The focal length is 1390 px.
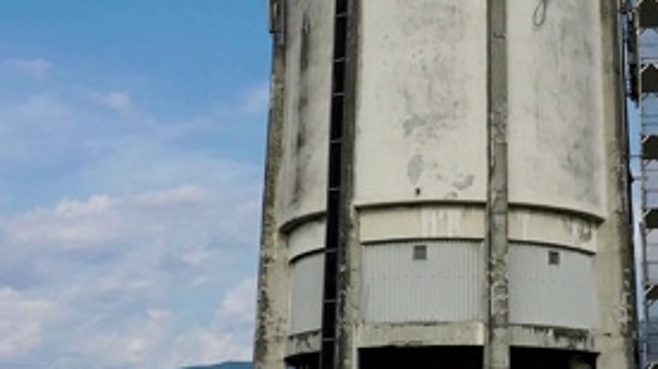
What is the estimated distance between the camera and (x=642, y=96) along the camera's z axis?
34153mm

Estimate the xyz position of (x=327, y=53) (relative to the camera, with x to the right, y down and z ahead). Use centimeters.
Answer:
(-3, -296, 3157)

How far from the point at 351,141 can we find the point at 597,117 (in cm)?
593

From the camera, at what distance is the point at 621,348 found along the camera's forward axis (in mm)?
31178

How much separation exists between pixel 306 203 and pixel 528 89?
5.62 metres

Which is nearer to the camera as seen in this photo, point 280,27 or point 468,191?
point 468,191

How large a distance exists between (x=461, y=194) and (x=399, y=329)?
3.14 m

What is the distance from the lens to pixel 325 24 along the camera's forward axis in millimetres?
31866

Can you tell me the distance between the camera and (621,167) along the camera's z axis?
3170 cm

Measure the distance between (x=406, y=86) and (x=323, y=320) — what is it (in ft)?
17.5

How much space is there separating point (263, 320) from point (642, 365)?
9011mm

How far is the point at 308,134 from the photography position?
104ft

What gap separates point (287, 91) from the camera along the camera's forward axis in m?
33.9

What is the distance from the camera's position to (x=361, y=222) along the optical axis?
98.9 feet

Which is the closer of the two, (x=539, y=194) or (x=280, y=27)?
(x=539, y=194)

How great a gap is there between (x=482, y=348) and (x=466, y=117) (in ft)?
16.1

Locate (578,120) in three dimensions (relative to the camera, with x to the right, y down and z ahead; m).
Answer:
(5.58, -1.44, 30.92)

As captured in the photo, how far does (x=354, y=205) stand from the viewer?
2991 centimetres

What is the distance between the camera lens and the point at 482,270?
29.2m

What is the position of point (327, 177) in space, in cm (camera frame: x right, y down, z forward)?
(-3, -16, 3065)
